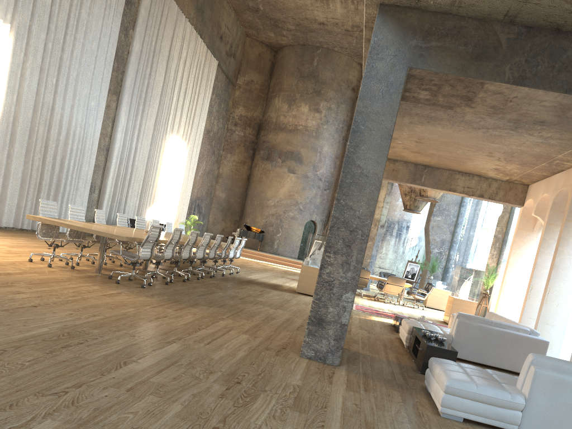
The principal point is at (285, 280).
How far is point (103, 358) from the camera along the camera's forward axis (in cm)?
390

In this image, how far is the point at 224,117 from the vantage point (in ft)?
86.0

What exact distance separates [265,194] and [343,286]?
22.2 metres

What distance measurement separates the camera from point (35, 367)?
3377 millimetres

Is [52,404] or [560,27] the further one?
[560,27]

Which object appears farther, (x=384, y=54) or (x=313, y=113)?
(x=313, y=113)

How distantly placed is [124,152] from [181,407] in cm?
1491

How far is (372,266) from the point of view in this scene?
62.2ft

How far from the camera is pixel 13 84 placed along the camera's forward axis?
36.3 feet

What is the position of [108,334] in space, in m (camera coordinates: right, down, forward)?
(-1.67, 0.51, 4.62)

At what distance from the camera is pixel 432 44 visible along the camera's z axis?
16.7ft

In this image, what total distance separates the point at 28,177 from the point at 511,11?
1125 centimetres

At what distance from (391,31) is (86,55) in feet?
36.4

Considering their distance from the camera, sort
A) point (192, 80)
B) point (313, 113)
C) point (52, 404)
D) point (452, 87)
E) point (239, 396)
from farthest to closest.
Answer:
point (313, 113), point (192, 80), point (452, 87), point (239, 396), point (52, 404)

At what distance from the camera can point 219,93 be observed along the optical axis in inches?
971

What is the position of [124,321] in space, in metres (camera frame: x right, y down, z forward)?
(-1.74, 0.44, 5.29)

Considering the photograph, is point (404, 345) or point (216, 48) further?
point (216, 48)

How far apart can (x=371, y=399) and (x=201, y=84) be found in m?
20.2

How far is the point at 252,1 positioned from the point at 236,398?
23.3 m

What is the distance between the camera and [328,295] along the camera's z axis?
5.37m

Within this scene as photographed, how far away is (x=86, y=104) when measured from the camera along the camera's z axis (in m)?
13.9

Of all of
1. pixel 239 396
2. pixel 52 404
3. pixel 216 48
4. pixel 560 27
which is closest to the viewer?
pixel 52 404

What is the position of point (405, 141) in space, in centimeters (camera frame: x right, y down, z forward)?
(258, -300, 1057)
